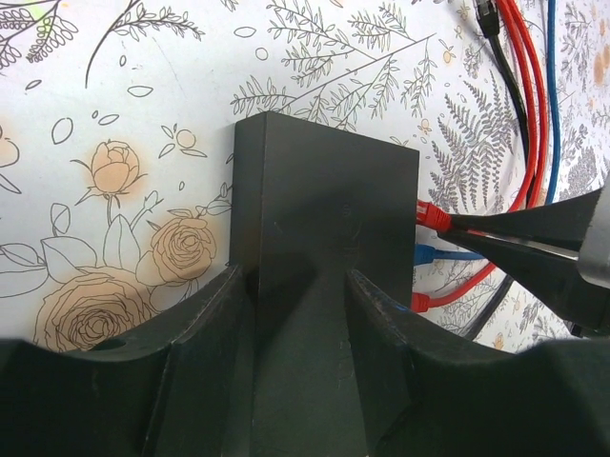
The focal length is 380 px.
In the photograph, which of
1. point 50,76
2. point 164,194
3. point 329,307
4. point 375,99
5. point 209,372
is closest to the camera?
point 209,372

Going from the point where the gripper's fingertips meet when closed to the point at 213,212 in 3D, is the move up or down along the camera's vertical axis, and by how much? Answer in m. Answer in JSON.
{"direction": "up", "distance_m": 0.026}

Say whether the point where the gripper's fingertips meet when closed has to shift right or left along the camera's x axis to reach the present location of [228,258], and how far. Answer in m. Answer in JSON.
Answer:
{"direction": "left", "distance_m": 0.029}

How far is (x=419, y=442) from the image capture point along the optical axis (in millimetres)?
67

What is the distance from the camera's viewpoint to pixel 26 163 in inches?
4.62

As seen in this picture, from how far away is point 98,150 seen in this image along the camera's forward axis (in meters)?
0.13

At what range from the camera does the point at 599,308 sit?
129mm

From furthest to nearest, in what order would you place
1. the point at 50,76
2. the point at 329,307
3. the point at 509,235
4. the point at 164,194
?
the point at 509,235 → the point at 329,307 → the point at 164,194 → the point at 50,76

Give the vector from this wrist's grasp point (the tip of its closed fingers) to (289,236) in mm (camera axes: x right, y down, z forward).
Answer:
(-2, -16, -1)

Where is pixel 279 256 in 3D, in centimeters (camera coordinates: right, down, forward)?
(-0.7, 1.0, 14.7)

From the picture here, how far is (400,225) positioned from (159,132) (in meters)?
0.12

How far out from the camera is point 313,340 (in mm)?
158

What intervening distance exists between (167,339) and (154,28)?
12.0 centimetres

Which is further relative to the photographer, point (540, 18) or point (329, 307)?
point (540, 18)

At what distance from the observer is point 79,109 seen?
4.94 inches

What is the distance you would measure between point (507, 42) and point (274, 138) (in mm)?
280

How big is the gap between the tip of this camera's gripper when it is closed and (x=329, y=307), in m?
0.03

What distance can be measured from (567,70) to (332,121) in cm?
36.5

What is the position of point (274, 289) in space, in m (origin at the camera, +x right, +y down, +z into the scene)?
(-0.009, 0.023, 0.146)

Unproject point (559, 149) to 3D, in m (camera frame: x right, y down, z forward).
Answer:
(0.268, -0.085, 0.378)

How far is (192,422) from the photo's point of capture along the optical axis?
0.259ft

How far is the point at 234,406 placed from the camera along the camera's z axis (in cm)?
15.2

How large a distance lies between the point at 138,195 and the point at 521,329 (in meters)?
0.37

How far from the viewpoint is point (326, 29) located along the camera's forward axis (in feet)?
0.62

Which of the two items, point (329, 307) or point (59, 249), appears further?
point (329, 307)

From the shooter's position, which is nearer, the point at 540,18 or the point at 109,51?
the point at 109,51

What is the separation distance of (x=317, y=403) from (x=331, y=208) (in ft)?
0.28
